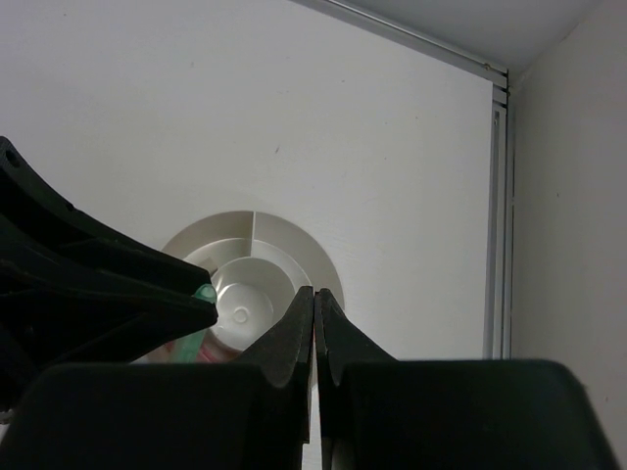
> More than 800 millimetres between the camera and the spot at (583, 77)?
no
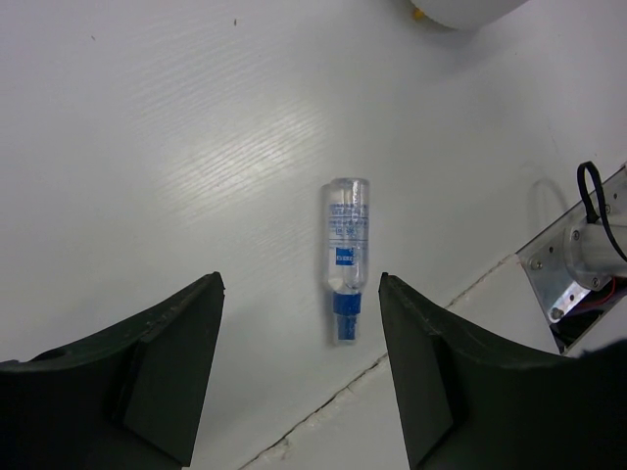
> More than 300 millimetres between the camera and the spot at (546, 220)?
yes
